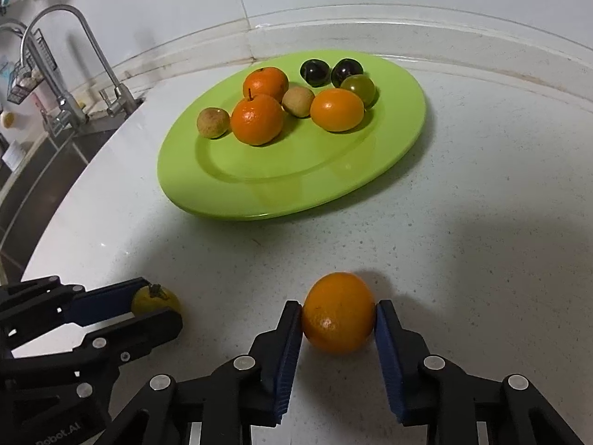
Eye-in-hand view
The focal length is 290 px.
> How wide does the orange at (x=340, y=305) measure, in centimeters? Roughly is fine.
Around 3 cm across.
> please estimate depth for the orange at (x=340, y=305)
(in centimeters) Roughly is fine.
It's 11 cm away.
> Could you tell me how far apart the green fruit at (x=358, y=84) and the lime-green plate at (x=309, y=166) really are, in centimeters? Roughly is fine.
~8 cm
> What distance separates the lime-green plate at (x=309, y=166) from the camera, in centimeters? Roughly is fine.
Approximately 18 cm.
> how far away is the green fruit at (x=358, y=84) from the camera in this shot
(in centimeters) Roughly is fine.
It's 20 cm away.
